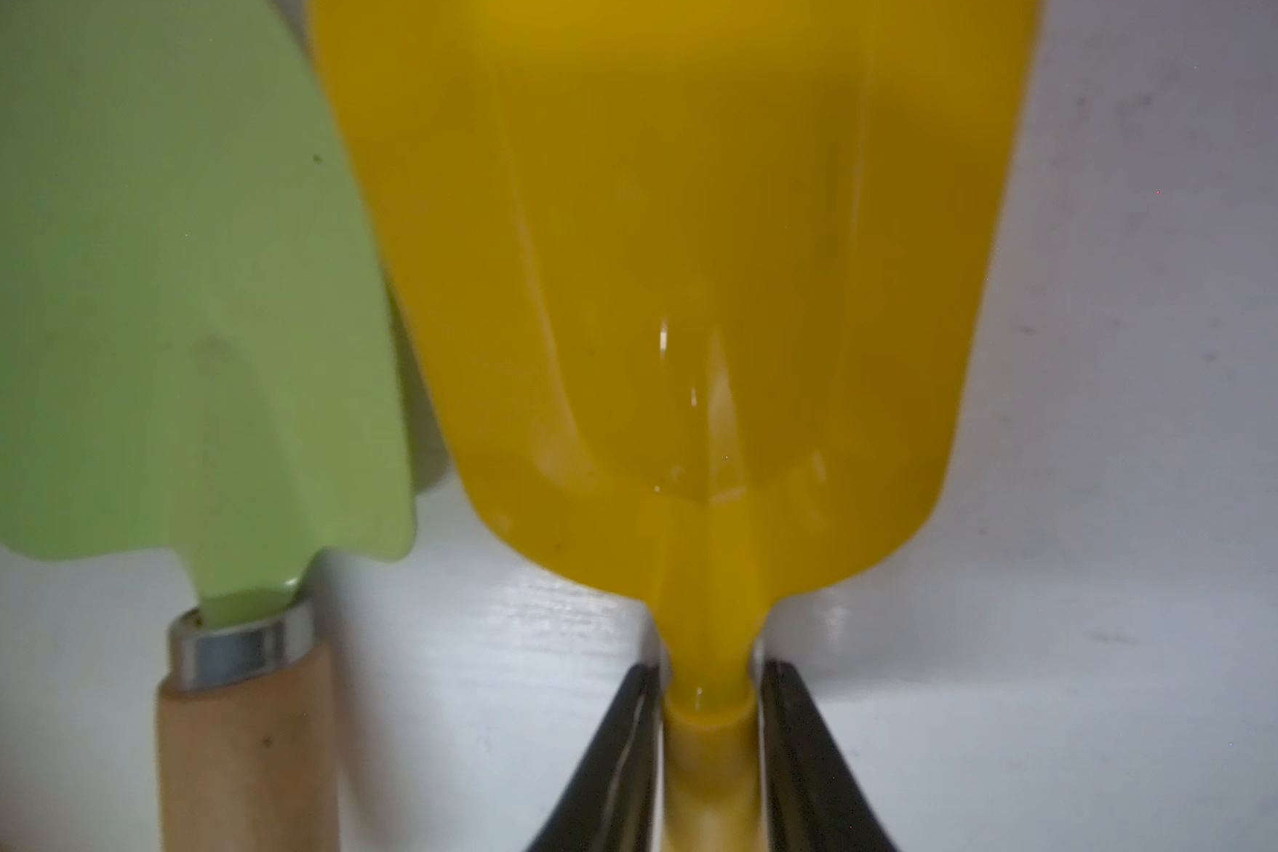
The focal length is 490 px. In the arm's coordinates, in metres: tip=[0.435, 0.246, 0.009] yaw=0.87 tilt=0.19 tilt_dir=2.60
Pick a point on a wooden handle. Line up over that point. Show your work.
Wooden handle: pixel (249, 781)
Where the gripper would land: (700, 693)
Gap right in the picture: about -0.072 m
Gap up in the picture: about 0.000 m
Picture right, in the arm's axes = (cos(yaw), sin(yaw)) = (cos(0.87), sin(0.87)) = (0.645, 0.764)
Picture up, in the arm's axes = (-sin(yaw), cos(yaw)) = (-0.764, 0.645)
Move = gap right * picture right + gap up * picture up = -0.072 * (0.645, 0.764) + 0.000 * (-0.764, 0.645) = (-0.046, -0.055) m
New position = tip + move = (0.435, 0.246) + (-0.046, -0.055) = (0.389, 0.191) m
Length of the move = sqrt((-0.046)^2 + (-0.055)^2) = 0.072 m
Lined up to begin with (within 0.02 m)? 0.072 >= 0.02, so no
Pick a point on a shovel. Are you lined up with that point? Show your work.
Shovel: pixel (201, 413)
Where the gripper would land: (700, 693)
Gap right in the picture: about -0.081 m
Gap up in the picture: about 0.053 m
Picture right, in the arm's axes = (cos(yaw), sin(yaw)) = (cos(0.87), sin(0.87)) = (0.645, 0.764)
Picture up, in the arm's axes = (-sin(yaw), cos(yaw)) = (-0.764, 0.645)
Move = gap right * picture right + gap up * picture up = -0.081 * (0.645, 0.764) + 0.053 * (-0.764, 0.645) = (-0.093, -0.028) m
New position = tip + move = (0.435, 0.246) + (-0.093, -0.028) = (0.342, 0.218) m
Length of the move = sqrt((-0.093)^2 + (-0.028)^2) = 0.097 m
Lined up (within 0.02 m)? 0.097 >= 0.02, so no
